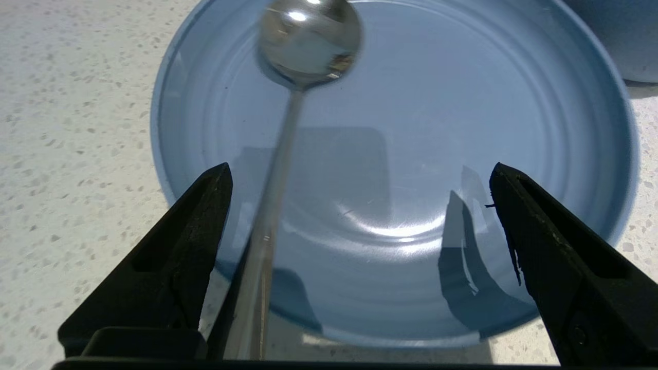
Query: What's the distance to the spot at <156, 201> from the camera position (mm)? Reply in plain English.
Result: The spot at <156, 201> sits about 154 mm away.
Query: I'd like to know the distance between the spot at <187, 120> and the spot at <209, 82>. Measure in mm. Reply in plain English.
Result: Straight line: 22 mm.
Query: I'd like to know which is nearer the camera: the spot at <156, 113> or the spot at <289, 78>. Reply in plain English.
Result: Going with the spot at <156, 113>.
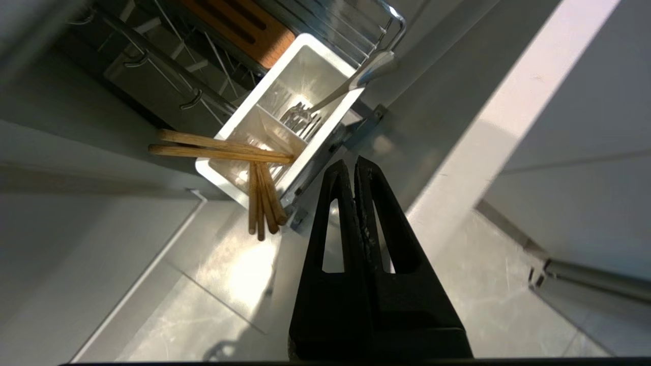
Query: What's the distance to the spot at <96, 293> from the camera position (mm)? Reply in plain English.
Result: The spot at <96, 293> sits about 381 mm away.
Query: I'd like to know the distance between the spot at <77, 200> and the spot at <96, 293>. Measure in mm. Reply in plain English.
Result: Straight line: 193 mm.
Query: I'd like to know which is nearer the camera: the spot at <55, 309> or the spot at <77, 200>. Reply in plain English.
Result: Going with the spot at <77, 200>.
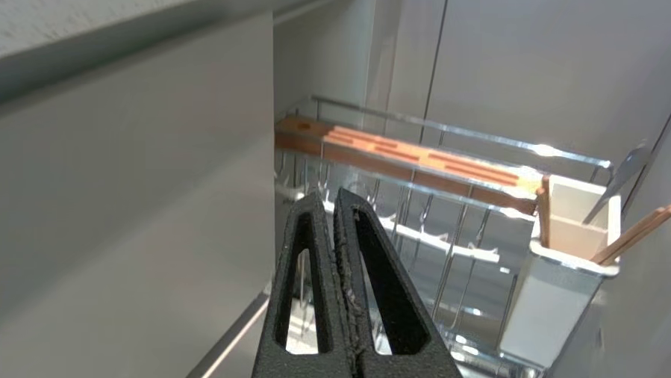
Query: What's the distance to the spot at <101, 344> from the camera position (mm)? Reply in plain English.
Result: The spot at <101, 344> sits about 361 mm away.
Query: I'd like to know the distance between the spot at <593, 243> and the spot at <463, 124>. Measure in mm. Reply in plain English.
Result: Straight line: 328 mm.
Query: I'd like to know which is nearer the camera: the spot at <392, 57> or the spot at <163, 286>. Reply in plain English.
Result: Going with the spot at <163, 286>.
